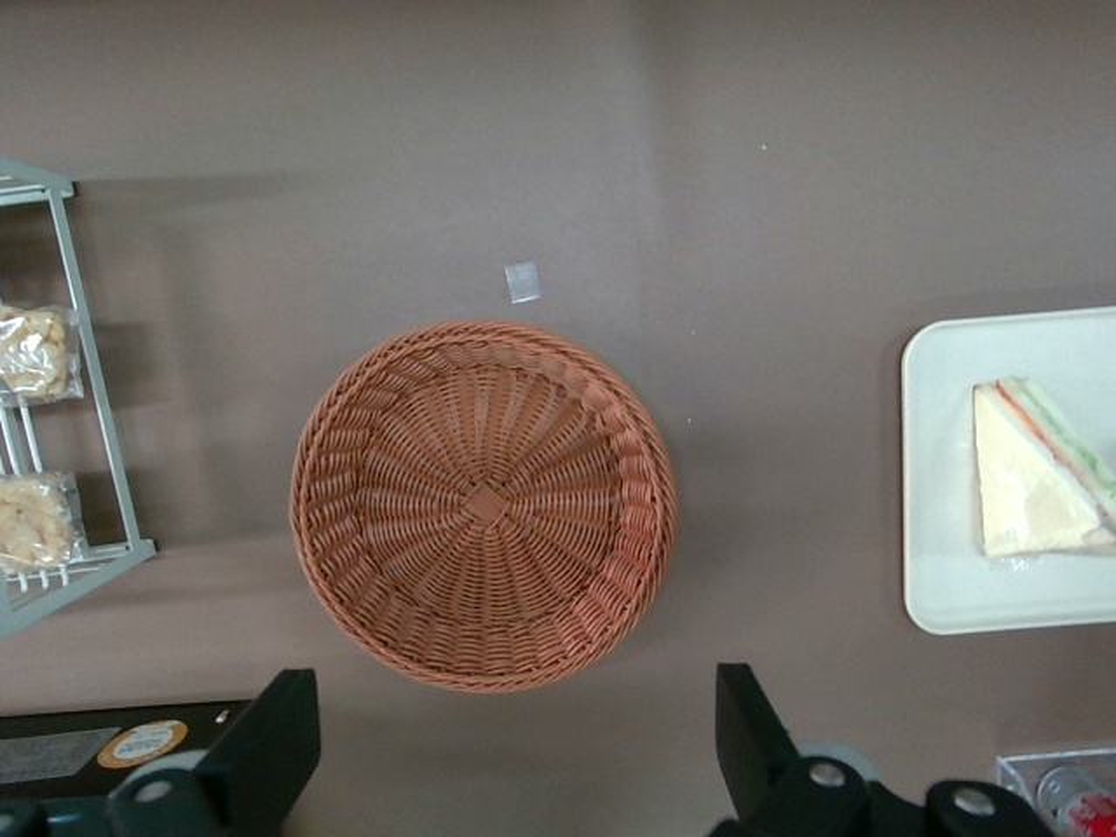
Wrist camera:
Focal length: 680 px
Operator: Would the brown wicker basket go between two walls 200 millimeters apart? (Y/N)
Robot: N
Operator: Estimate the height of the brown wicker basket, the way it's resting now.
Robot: 60 millimeters
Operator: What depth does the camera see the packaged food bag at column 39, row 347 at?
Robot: 503 millimeters
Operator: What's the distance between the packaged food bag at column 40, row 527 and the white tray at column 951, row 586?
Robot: 725 millimeters
